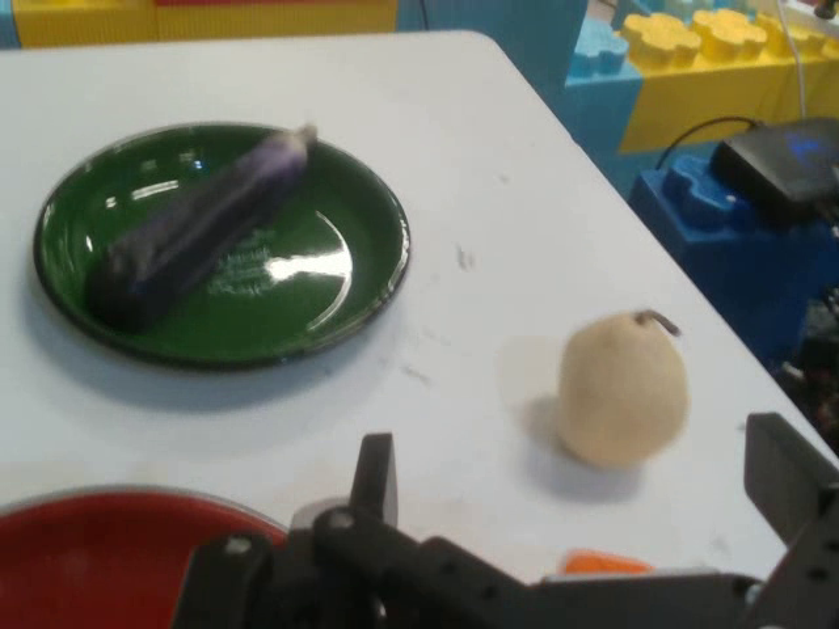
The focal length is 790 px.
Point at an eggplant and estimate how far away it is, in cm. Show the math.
Location: (159, 261)
Edge pixels: (180, 194), (228, 249)
Span in the image = √((228 − 180)² + (249 − 194)²) = 73 px
Real span ≈ 4.4 cm
Depth = focal length × real span ÷ span in the image = 790 × 4.4 ÷ 73 = 47.6 cm
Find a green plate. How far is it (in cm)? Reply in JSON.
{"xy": [302, 285], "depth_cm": 51.0}
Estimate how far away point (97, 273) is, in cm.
45.1
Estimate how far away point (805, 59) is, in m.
1.455
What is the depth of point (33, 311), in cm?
46.7
